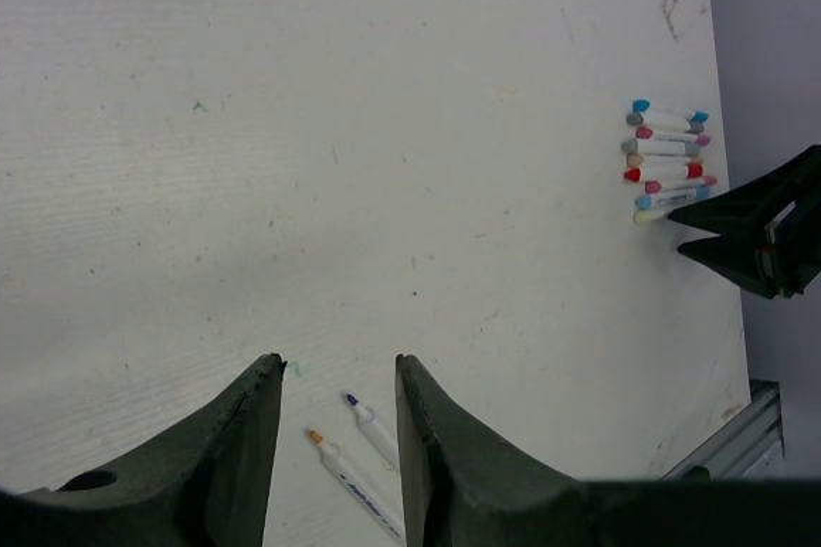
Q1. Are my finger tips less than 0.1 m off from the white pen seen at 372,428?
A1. no

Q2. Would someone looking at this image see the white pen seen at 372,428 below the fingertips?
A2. yes

